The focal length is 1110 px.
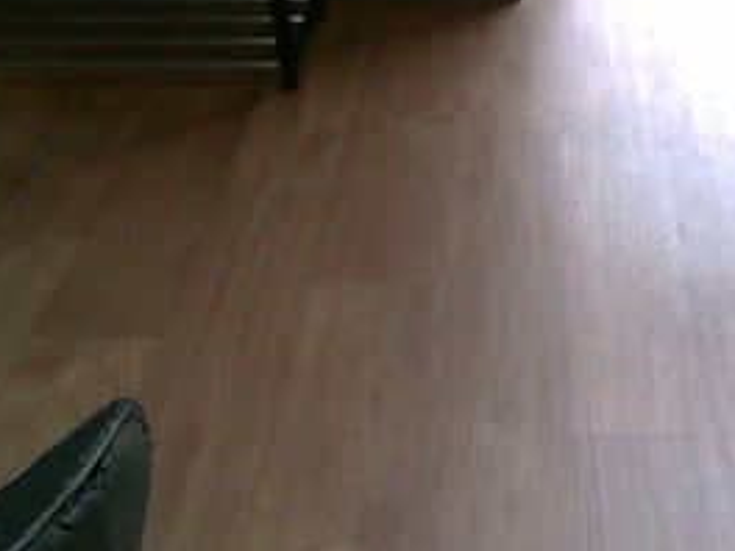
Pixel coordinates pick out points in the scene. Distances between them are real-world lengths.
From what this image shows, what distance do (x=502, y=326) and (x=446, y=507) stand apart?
18.4cm

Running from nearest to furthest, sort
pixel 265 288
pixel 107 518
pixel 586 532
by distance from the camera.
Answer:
pixel 107 518, pixel 586 532, pixel 265 288

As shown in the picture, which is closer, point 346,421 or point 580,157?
point 346,421

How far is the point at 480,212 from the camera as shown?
1.010 meters

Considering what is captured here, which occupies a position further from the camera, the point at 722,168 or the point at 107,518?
the point at 722,168

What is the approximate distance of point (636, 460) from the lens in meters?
0.761

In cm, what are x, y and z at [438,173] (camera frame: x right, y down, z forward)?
(6.9, -9.8, 106.6)

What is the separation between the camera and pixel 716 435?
2.528 feet

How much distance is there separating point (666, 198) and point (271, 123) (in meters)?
0.413

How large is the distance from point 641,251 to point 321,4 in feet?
2.020

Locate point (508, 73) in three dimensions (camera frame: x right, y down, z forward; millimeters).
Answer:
(158, -227, 1225)

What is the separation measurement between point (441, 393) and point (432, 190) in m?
0.275

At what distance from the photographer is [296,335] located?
890mm

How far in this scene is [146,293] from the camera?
0.947 m

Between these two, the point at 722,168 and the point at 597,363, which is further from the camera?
the point at 722,168

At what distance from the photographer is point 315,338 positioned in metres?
0.886

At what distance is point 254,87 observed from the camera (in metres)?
1.228

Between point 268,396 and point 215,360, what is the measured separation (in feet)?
0.204

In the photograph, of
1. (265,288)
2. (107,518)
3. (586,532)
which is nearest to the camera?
(107,518)

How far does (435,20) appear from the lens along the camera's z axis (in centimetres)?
134.2

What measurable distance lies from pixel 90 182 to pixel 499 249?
1.315 feet

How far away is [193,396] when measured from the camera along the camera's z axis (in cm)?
84.3

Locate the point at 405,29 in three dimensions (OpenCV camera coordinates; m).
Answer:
(0.046, -0.298, 1.331)
